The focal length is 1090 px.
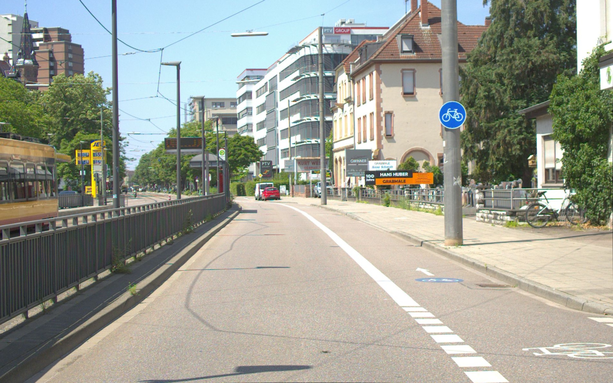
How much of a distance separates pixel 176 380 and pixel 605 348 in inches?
149

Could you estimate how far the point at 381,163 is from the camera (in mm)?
78812

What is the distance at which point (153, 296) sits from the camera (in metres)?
14.4

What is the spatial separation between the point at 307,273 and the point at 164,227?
17.2 ft

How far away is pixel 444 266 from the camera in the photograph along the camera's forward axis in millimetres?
20171

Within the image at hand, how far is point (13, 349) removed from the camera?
9.06 meters

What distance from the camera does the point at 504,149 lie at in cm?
4908

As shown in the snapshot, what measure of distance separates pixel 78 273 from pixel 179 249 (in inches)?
380

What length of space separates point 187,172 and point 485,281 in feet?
47.3

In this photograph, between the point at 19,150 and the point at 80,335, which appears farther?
the point at 19,150

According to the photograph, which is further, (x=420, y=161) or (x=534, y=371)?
(x=420, y=161)

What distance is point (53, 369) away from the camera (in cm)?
884

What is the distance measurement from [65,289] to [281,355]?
392 centimetres

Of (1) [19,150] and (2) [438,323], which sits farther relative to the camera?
(1) [19,150]

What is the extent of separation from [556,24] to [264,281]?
35.2 meters

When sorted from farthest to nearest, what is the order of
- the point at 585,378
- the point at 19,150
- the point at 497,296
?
the point at 19,150, the point at 497,296, the point at 585,378

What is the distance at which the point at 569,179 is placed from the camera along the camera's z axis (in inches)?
1313

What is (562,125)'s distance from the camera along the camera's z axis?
33.3 metres

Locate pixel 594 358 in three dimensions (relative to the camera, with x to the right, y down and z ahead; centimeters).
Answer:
(237, 139, 894)

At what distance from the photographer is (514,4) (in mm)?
49874

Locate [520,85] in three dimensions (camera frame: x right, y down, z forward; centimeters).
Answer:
(975, -459, 4930)

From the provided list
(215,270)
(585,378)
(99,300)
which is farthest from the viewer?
(215,270)

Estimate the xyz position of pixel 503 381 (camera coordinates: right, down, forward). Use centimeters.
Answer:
(145, 140, 796)
